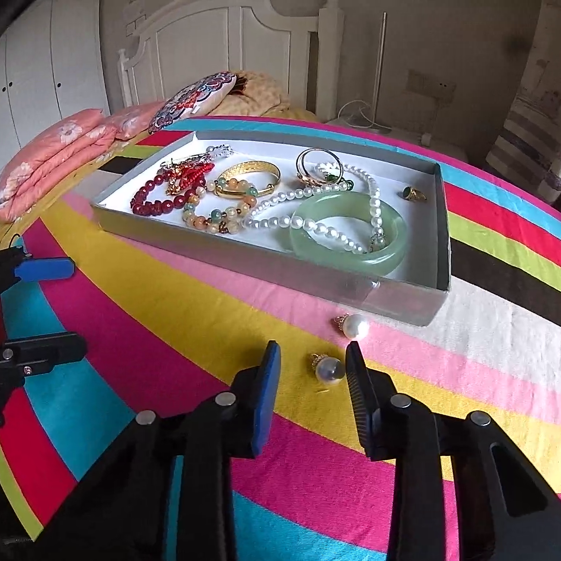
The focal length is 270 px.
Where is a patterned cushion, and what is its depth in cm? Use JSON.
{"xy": [199, 98], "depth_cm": 64.2}
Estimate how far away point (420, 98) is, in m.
0.734
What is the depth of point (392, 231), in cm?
16.7
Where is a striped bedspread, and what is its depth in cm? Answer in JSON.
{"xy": [530, 341], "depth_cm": 13.4}
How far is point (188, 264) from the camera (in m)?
0.168
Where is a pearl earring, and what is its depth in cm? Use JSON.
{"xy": [354, 326], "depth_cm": 13.2}
